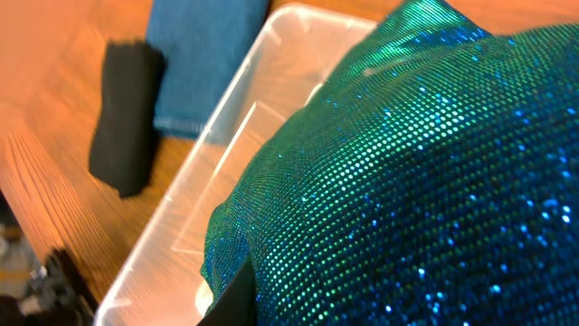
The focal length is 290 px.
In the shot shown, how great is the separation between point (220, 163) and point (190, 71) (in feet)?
0.66

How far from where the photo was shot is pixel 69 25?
2.456 ft

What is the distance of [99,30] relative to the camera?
0.69 m

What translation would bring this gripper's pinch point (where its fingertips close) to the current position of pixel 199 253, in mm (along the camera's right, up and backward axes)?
(-107, -77, -265)

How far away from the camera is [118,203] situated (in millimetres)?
511

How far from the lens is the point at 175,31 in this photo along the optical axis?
0.49 metres

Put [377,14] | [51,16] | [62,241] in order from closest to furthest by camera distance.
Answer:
[377,14]
[62,241]
[51,16]

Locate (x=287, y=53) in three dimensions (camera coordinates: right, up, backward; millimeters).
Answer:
(0, 123, -333)

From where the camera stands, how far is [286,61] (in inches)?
13.36

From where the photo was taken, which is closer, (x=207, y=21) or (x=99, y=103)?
(x=207, y=21)

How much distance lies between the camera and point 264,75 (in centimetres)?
32.4

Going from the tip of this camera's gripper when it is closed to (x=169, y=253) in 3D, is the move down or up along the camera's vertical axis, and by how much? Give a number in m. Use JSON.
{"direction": "down", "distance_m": 0.067}

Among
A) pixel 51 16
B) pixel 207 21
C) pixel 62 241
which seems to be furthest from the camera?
pixel 51 16

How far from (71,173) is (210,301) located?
1.383 ft

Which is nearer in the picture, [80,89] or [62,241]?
[62,241]

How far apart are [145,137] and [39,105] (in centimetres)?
45.7

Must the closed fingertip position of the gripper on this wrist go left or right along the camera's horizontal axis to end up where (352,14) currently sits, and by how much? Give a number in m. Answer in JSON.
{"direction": "right", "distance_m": 0.096}

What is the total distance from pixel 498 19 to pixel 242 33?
331 mm

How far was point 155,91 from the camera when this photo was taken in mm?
462

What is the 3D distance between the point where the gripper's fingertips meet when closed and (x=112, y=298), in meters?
0.28

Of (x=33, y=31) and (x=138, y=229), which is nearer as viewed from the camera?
(x=138, y=229)

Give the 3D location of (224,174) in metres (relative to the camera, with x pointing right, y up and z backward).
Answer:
(-0.071, -0.014, -0.339)

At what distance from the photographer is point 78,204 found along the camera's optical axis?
0.55 meters

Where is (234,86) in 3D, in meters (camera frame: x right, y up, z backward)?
(-0.053, 0.076, -0.297)

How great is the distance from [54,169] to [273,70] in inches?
22.16

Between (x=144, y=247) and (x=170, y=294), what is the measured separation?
8.7 cm

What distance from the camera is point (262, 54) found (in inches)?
12.16
